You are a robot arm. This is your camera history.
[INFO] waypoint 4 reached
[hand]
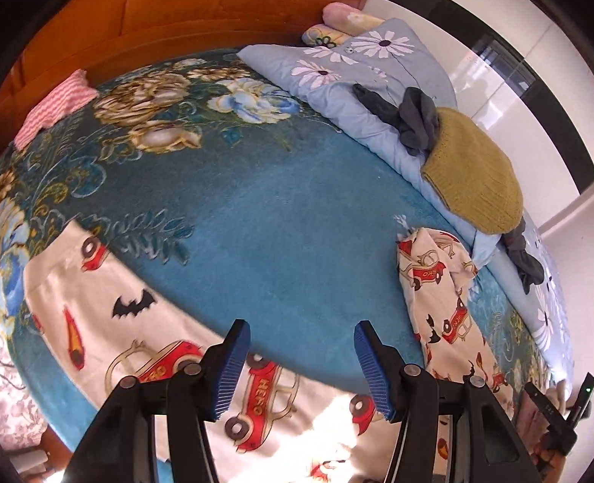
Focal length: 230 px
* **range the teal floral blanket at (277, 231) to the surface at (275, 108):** 304 millimeters
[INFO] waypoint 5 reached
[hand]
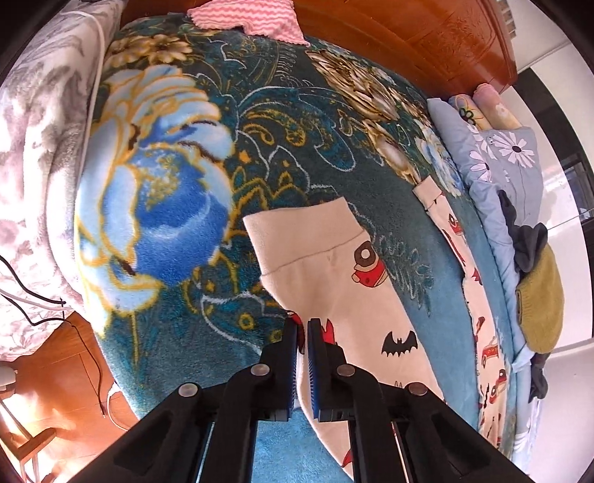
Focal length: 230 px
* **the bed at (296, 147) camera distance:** 197 millimeters
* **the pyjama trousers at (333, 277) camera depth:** 159 millimeters
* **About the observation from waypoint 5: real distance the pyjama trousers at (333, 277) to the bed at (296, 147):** 118 millimeters
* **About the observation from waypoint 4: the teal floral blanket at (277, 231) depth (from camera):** 268 millimeters
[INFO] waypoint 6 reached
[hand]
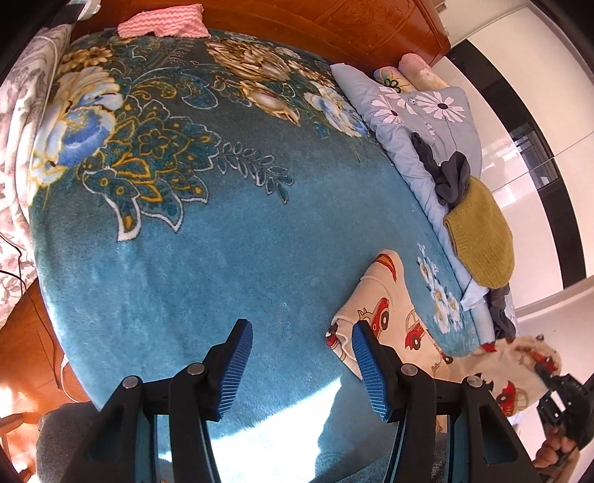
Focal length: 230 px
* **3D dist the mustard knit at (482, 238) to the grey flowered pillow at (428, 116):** 604 millimeters
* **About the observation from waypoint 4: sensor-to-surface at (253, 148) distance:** 332 millimeters
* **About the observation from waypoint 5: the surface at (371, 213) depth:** 216 millimeters
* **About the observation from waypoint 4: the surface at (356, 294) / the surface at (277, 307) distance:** 97 millimeters
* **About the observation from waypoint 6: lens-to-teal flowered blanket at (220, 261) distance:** 188 millimeters
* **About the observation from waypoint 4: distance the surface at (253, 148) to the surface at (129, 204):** 197 millimeters
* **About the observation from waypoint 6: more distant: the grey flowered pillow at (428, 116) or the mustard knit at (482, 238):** the grey flowered pillow
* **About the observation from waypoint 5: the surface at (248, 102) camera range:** 187 millimeters
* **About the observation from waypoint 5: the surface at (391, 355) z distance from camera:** 159 millimeters
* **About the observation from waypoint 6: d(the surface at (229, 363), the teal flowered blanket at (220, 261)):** 123 millimeters
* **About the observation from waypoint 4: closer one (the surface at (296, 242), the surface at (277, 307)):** the surface at (277, 307)
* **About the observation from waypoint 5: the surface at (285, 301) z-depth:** 134 millimeters
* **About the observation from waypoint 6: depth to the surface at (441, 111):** 751 millimeters
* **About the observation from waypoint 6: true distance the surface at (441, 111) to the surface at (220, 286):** 1076 millimeters
